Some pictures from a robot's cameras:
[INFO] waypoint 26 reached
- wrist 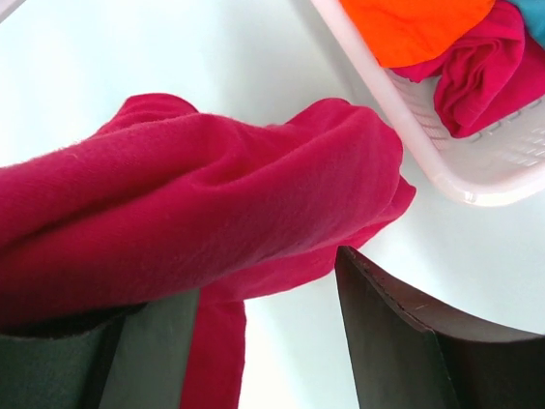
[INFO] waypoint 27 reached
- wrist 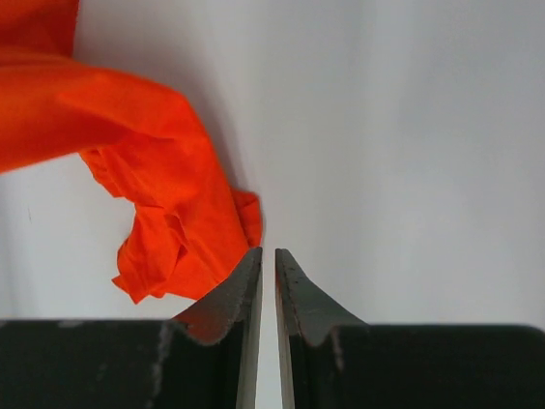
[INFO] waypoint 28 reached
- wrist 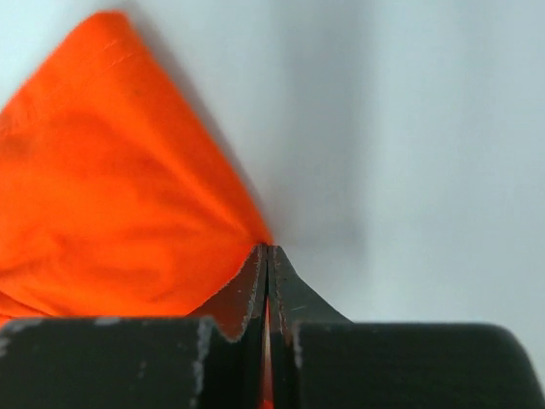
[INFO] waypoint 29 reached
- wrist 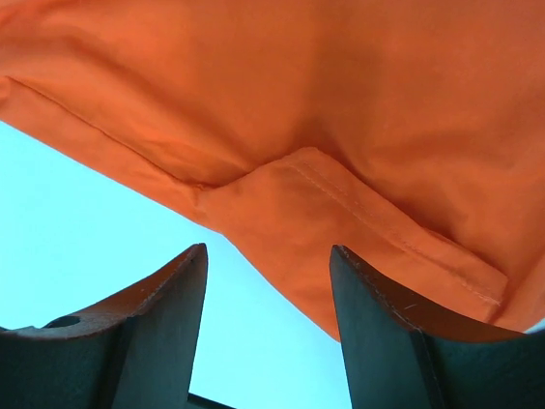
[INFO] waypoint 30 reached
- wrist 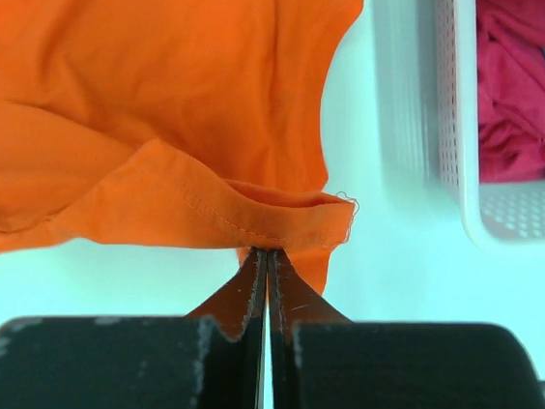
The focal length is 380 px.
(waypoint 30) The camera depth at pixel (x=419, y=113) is 34.7 cm.
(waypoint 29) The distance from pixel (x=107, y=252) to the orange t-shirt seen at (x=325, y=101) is 21.5 cm.
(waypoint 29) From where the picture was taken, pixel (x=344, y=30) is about 19.6 cm away.
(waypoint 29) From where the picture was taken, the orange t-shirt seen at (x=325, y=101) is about 21.5 cm away.
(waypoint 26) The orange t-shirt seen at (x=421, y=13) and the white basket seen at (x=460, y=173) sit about 10.2 cm from each other.
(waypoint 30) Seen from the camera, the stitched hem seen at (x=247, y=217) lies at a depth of 14.9 cm.
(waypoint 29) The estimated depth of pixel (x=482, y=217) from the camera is 20.6 cm.
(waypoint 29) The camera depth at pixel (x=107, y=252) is 31.0 cm.
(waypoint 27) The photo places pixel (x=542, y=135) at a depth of 28.1 cm.
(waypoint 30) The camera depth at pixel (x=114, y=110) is 32.7 cm.
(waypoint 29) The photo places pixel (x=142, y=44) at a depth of 23.2 cm.
